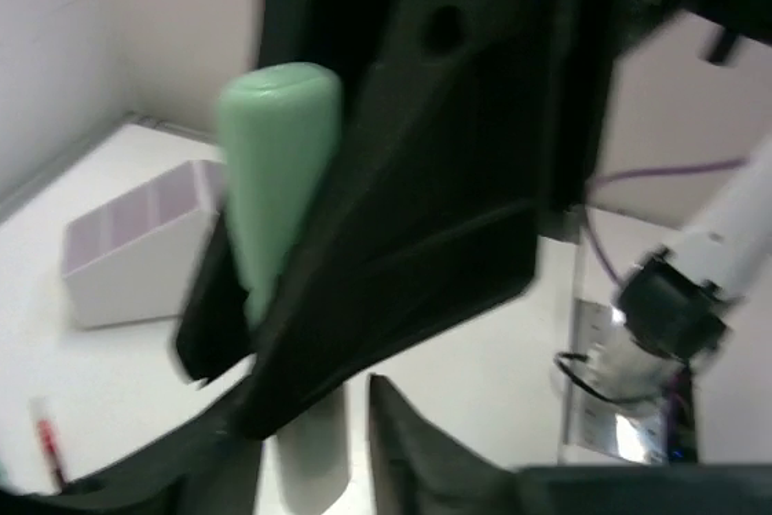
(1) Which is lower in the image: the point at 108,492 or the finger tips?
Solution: The point at 108,492.
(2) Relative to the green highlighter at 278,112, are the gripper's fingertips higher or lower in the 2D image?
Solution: Lower.
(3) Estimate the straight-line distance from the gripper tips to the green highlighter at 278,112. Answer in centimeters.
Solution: ~8 cm.
